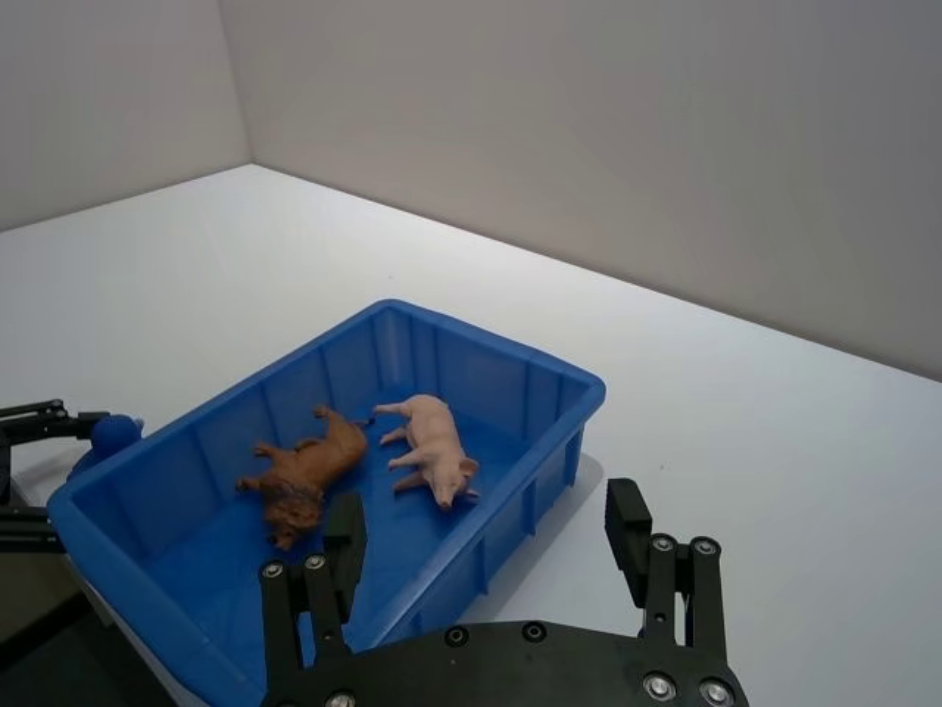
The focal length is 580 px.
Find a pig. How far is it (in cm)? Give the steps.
Position in the image: (439, 457)
Edge pixels: (389, 464), (460, 444)
Apparent size = sqrt((460 - 389)^2 + (464 - 444)^2) = 74 px
Physical size ≈ 4.4 cm
Depth = focal length * physical size / apparent size = 580 * 4.4 / 74 = 34.5 cm
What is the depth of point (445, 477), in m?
0.335
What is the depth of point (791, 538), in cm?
33.0
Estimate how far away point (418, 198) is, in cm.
71.9
